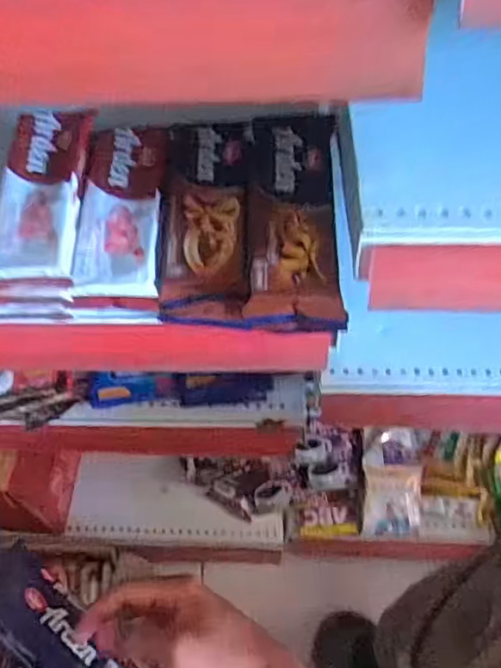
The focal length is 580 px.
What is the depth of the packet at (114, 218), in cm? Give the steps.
Endpoints: (124, 127), (113, 307)
True size ≈ 13.5 cm
Size in pixels = √((124 - 113)² + (307 - 127)²) = 180 px
Depth = focal length × true size / size in pixels = 580 × 13.5 / 180 = 43.5 cm
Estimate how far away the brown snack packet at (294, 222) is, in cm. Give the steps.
Endpoints: (295, 116), (295, 329)
True size ≈ 15.1 cm
Size in pixels = 329 - 116 = 213 px
Depth = focal length × true size / size in pixels = 580 × 15.1 / 213 = 41.1 cm
